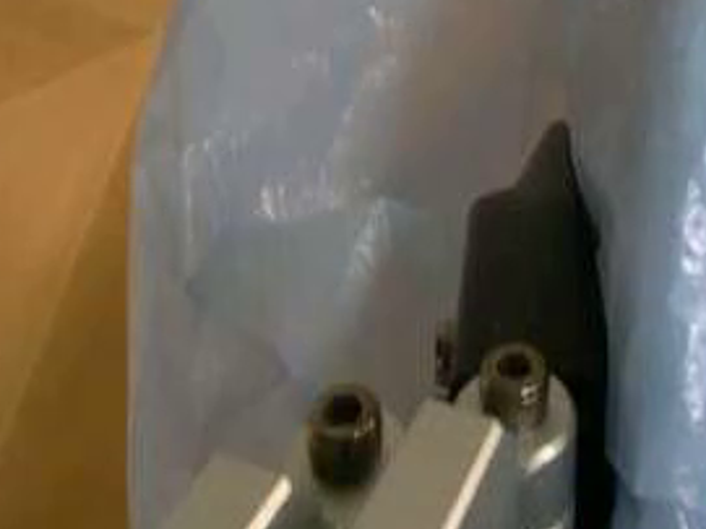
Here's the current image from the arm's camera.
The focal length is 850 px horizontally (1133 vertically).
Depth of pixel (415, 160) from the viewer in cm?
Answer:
It's roughly 15.8 centimeters from the lens.
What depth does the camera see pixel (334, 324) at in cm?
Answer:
Depth: 15.4 centimeters.
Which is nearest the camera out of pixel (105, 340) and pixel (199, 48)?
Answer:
Pixel (199, 48) is closer.
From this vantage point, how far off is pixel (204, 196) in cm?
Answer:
Somewhere near 16.1 centimeters.
